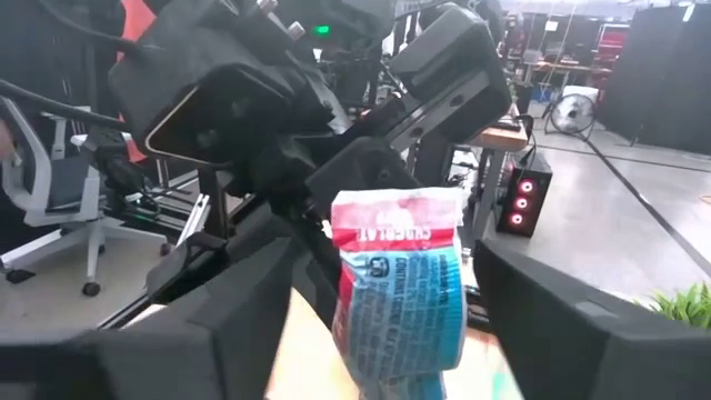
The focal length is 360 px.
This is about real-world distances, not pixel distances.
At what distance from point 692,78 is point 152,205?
201.19 inches

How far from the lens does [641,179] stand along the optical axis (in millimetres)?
3492

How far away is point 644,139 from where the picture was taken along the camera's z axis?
4.12 meters

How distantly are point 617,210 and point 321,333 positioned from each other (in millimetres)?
3113

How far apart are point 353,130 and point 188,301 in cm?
11.4

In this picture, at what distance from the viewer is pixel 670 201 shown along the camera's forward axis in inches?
119.03

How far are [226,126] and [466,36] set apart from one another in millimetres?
104

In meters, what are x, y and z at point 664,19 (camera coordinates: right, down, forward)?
(3.242, -1.891, 3.770)

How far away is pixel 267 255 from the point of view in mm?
92

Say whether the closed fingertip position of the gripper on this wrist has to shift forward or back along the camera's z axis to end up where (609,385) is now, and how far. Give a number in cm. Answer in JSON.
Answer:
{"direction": "back", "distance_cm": 4.9}

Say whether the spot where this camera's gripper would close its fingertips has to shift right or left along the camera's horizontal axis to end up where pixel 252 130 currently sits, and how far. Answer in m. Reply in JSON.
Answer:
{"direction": "left", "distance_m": 0.054}

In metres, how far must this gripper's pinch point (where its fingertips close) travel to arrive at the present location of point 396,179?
0.04

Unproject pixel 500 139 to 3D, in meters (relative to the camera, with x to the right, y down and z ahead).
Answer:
(0.571, -0.237, 1.430)

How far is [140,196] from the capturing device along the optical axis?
721 millimetres

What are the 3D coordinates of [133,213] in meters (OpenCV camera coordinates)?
(-0.443, 0.029, 0.711)

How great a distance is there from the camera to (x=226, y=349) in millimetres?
63

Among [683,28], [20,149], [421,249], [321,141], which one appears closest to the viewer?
[421,249]

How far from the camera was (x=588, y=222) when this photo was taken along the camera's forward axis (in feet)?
8.51

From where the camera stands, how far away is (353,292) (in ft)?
0.31

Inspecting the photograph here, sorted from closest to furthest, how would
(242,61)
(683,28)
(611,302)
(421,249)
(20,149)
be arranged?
(611,302)
(421,249)
(242,61)
(20,149)
(683,28)

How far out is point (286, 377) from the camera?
16.73 inches

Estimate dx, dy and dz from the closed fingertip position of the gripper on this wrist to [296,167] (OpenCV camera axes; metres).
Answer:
(-0.037, -0.032, 0.046)

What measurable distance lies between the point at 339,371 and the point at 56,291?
178.4 cm

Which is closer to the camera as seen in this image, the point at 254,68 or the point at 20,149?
the point at 254,68

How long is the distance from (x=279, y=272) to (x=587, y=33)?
17.157ft

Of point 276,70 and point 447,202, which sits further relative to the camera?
point 276,70

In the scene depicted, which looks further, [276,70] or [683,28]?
[683,28]
